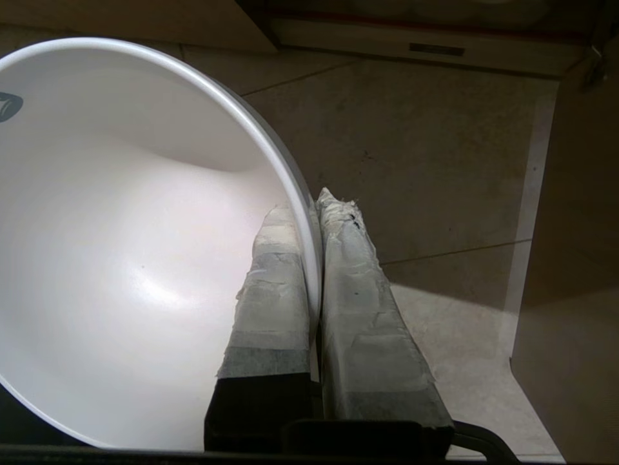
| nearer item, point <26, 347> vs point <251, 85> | point <26, 347> |
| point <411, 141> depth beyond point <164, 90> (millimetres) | 558 |
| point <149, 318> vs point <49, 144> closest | point <49, 144> |
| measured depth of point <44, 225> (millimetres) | 140 |
